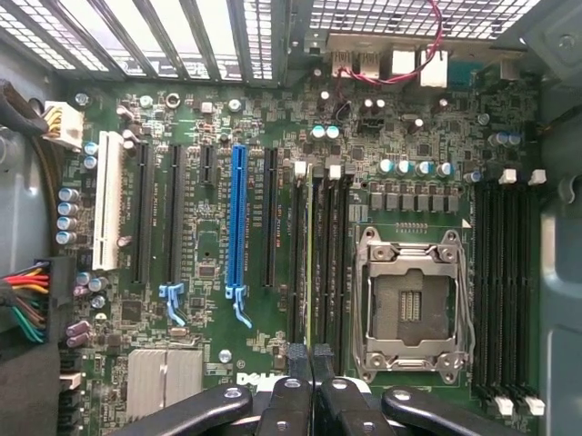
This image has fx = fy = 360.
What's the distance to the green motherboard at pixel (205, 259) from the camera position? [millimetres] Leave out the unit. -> 235
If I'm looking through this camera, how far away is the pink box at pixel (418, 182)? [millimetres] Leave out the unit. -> Pink box not visible.
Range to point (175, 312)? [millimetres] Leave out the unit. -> 225
